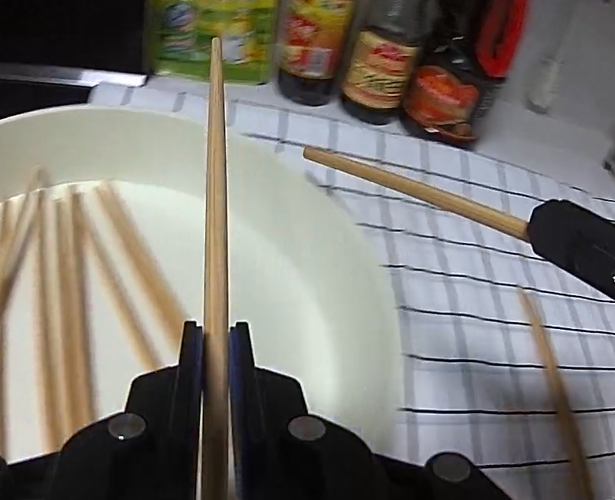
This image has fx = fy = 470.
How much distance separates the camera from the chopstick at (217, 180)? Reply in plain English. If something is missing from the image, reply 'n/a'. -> Measured from the camera, the chopstick at (217, 180) is 16.3 cm away.
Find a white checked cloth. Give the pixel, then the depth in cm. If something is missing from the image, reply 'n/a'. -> (484, 315), 35.1 cm
